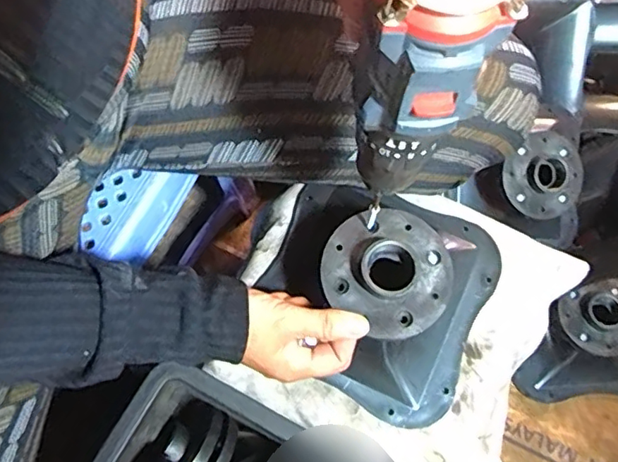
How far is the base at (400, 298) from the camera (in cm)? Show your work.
Edge pixels: (251, 233), (475, 319)
True size ≈ 18.8 cm
Size in pixels = √((475 − 251)² + (319 − 233)²) = 240 px
Focal length ≈ 560 px
Depth = focal length × true size ÷ size in pixels = 560 × 18.8 ÷ 240 = 43.9 cm
